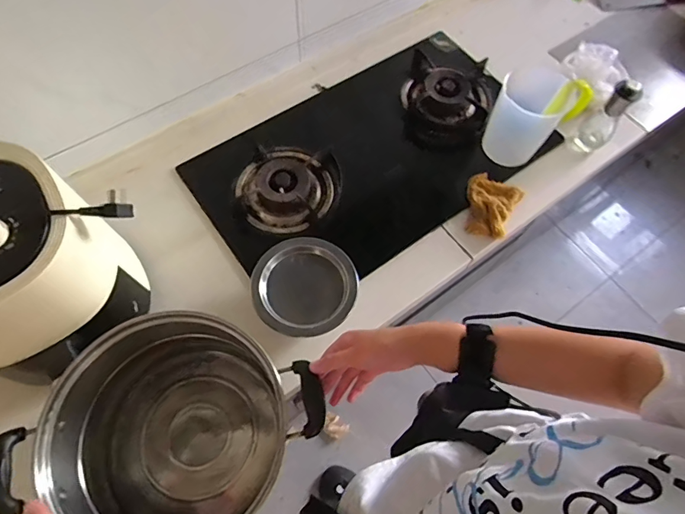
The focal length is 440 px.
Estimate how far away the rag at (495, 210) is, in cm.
82.4
